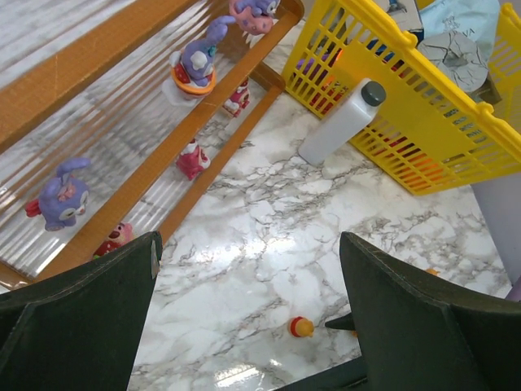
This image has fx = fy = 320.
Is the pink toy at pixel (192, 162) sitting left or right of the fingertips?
left
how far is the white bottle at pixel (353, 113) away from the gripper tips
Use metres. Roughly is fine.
~0.37 m
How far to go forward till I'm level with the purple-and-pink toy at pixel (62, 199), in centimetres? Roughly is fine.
~6 cm
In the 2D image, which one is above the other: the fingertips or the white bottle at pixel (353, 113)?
the white bottle at pixel (353, 113)
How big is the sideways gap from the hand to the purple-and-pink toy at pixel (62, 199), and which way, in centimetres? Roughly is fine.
left 14 cm
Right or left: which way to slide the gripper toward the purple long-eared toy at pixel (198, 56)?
left
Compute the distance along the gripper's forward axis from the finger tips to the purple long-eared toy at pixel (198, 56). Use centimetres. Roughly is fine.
~20 cm
